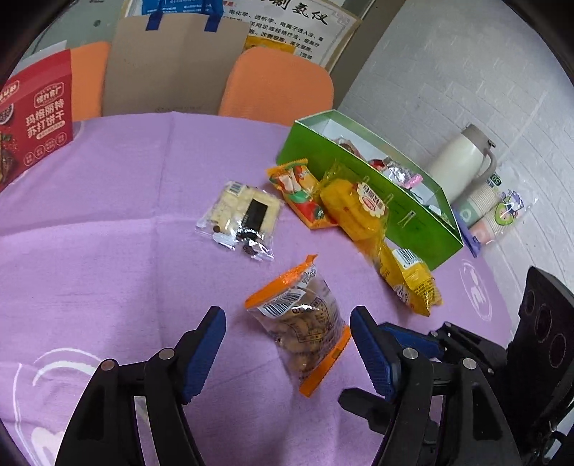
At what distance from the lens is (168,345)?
11.7cm

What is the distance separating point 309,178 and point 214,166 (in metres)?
0.112

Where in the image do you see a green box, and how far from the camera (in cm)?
(359, 172), 24.2 cm

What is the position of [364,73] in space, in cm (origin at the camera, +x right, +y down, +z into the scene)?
(36.3, -84.8, 74.6)

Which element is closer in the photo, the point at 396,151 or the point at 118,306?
the point at 118,306

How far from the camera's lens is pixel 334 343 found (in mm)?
147

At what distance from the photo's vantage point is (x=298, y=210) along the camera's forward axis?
227mm

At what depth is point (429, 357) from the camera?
13.1 cm

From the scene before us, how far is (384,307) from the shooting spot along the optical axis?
0.677ft

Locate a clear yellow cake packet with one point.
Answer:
[355, 208]

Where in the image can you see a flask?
(463,161)

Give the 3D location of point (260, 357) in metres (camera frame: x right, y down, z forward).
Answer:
(-0.019, 0.071, 0.137)

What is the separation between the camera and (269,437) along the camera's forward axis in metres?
0.104

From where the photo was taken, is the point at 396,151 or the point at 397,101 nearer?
the point at 396,151

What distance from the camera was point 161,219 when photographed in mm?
166

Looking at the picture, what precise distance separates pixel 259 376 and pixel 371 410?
0.074 m

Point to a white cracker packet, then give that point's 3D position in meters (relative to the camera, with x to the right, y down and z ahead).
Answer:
(242, 219), at (-0.038, -0.028, 0.182)

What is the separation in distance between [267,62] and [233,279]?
628mm

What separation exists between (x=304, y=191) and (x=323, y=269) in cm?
8.4

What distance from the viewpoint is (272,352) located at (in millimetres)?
142

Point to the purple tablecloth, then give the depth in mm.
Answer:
[108, 251], 130 mm

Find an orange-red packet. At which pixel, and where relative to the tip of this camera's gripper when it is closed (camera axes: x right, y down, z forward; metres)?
(301, 194), offset (0.015, -0.095, 0.094)

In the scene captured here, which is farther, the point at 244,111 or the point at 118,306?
the point at 244,111
